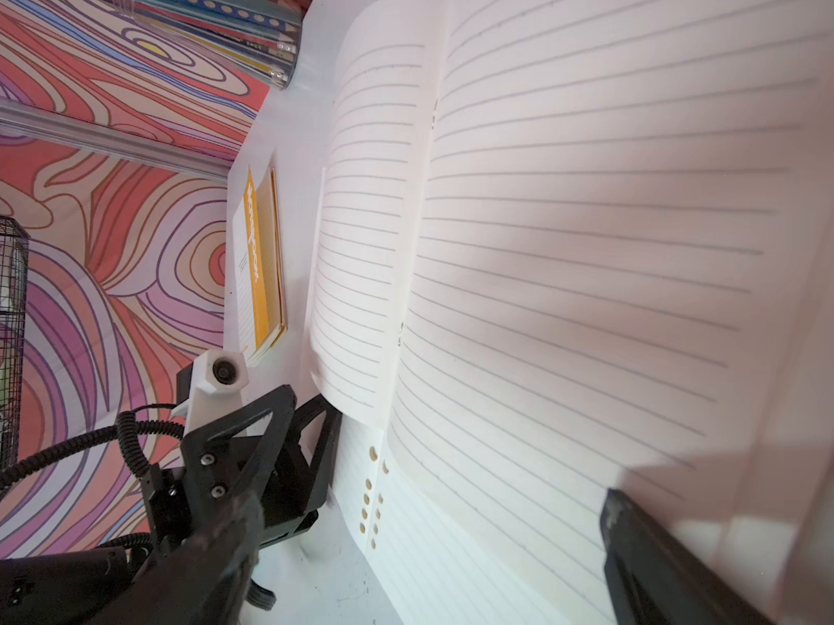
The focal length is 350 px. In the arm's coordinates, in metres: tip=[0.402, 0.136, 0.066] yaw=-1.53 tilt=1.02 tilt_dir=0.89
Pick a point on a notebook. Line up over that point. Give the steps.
Notebook: pixel (590, 200)
Where the gripper would land: (539, 477)
Offset right in the picture ≈ 0.028 m
Offset up in the picture ≈ 0.084 m
Picture right, in the arm's axes = (cos(yaw), sin(yaw)) = (cos(-1.53), sin(-1.53)) = (0.041, -0.999)
Picture up, in the arm's axes = (-sin(yaw), cos(yaw)) = (0.999, 0.041)
Move = offset right × picture right + offset up × picture up = 0.028 × (0.041, -0.999) + 0.084 × (0.999, 0.041) = (0.085, -0.025) m
New position = tip + move = (0.402, 0.136) + (0.085, -0.025) = (0.487, 0.111) m
Length of the move = √(0.085² + (-0.025)²) = 0.089 m
Already lined up (within 0.02 m)? 0.089 ≥ 0.02, so no
